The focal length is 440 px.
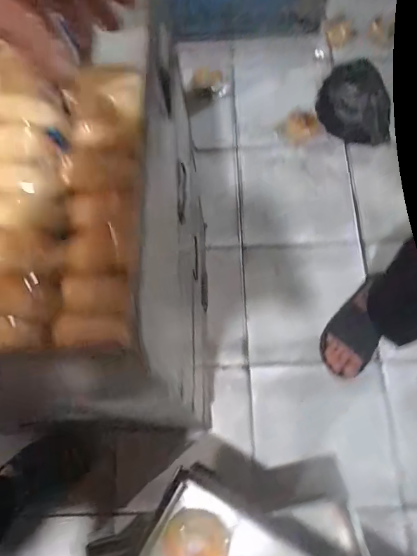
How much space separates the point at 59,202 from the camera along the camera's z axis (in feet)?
1.378

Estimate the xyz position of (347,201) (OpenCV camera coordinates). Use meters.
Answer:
(0.372, -0.203, 1.173)

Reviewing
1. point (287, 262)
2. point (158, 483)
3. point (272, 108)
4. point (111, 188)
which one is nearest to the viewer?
point (111, 188)

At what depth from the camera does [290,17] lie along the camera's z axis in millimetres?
1237

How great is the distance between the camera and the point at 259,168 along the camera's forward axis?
1215mm

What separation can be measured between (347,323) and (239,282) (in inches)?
10.81

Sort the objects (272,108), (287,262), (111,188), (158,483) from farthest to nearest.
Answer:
(272,108)
(287,262)
(158,483)
(111,188)

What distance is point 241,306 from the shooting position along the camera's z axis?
1063 mm

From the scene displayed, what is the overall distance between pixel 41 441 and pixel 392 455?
75.9 cm

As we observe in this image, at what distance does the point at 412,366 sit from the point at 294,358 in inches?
10.35

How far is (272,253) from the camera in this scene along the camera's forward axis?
1.123 m

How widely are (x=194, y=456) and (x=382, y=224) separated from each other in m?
0.718

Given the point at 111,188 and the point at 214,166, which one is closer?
the point at 111,188

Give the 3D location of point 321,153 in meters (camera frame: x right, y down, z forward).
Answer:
(0.306, -0.339, 1.196)

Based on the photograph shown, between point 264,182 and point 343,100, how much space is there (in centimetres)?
28.8

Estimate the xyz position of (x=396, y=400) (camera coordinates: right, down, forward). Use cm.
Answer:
(43.5, 28.3, 101.6)

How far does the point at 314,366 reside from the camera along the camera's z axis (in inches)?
40.09

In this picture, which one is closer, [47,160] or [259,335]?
[47,160]

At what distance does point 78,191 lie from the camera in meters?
0.418

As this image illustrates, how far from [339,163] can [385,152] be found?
117mm

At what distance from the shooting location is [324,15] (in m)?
1.272

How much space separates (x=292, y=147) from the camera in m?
1.215

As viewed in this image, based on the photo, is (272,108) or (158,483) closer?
(158,483)
